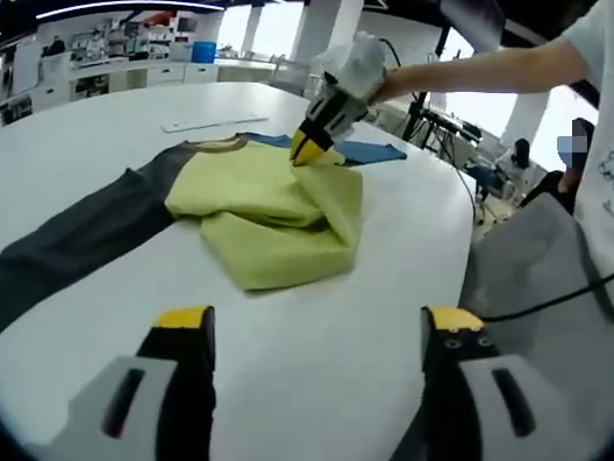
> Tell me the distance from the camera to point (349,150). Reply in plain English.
From where the picture was taken, point (349,150) is about 55 cm away.
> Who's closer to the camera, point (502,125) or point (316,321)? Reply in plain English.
For point (502,125) versus point (316,321), closer to the camera is point (316,321).
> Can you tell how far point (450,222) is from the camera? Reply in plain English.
By my estimate, point (450,222) is 40 cm from the camera.
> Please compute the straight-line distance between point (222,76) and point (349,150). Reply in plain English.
From point (222,76) to point (349,150) it is 256 cm.
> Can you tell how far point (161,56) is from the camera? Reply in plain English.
Point (161,56) lies at roughly 390 cm from the camera.
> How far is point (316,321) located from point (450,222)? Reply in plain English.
Point (450,222) lies at a distance from point (316,321) of about 34 cm.
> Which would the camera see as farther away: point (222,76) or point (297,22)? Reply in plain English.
Comparing point (297,22) and point (222,76), the more distant object is point (297,22).
